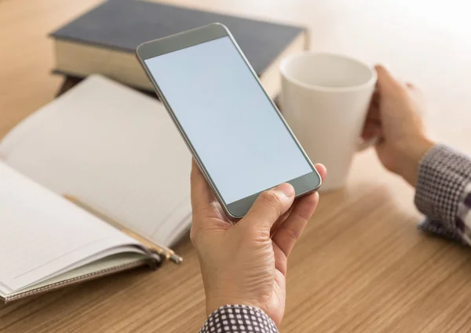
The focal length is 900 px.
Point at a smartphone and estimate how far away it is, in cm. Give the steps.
Location: (226, 116)
Edge pixels: (169, 36), (297, 196)
Apparent size = √((297 - 169)² + (196 - 36)²) = 205 px
Physical size ≈ 15.5 cm
Depth = focal length · physical size / apparent size = 900 · 15.5 / 205 = 68.0 cm
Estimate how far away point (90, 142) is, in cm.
81.9
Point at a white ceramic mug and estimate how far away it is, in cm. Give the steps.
Location: (327, 107)
Edge pixels: (318, 54), (338, 187)
Apparent size = √((338 - 318)² + (187 - 54)²) = 134 px
Physical size ≈ 11.8 cm
Depth = focal length · physical size / apparent size = 900 · 11.8 / 134 = 79.3 cm
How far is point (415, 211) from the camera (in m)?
0.795
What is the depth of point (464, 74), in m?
1.032
